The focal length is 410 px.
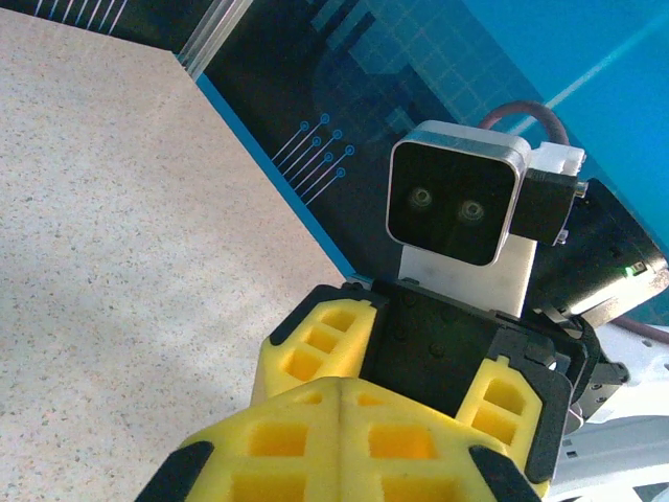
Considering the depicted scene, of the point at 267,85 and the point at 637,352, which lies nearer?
the point at 637,352

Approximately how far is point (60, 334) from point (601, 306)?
0.382 metres

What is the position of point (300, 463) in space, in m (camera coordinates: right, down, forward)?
(-0.005, 0.031, 0.058)

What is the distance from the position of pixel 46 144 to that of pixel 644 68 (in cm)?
73.0

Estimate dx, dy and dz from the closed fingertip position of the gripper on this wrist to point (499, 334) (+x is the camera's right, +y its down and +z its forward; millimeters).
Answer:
(56, -5, 48)

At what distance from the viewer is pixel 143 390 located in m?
0.349

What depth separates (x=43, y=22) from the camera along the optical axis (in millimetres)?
539

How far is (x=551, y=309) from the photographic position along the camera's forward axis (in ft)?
0.666

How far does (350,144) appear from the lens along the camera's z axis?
2.368 ft

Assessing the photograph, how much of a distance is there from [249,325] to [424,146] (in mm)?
391

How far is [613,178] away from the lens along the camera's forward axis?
22.49 inches

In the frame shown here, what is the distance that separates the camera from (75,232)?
391mm

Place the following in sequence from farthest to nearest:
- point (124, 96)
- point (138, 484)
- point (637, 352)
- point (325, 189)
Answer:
point (325, 189) > point (124, 96) > point (138, 484) > point (637, 352)

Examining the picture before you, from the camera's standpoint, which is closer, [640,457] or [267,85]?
[640,457]

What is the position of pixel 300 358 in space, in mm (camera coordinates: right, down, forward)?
(-11, 34, 129)

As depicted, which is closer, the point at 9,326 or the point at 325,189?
the point at 9,326

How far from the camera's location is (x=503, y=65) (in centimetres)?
59.6

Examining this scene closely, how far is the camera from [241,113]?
0.800m

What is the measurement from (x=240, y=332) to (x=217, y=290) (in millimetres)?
57

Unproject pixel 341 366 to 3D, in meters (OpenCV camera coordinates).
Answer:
(0.002, 0.037, 0.129)

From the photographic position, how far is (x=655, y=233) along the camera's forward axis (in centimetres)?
56.6

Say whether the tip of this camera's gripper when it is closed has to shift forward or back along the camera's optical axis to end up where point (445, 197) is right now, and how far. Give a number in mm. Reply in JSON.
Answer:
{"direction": "forward", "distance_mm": 49}

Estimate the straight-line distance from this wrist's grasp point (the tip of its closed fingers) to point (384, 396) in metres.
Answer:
0.017

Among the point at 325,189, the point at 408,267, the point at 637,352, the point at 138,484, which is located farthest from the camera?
the point at 325,189

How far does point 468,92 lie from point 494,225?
56.1 centimetres

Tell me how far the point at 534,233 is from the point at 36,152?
1.553ft

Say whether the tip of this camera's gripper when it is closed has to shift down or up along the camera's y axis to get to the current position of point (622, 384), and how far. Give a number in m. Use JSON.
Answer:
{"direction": "down", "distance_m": 0.048}
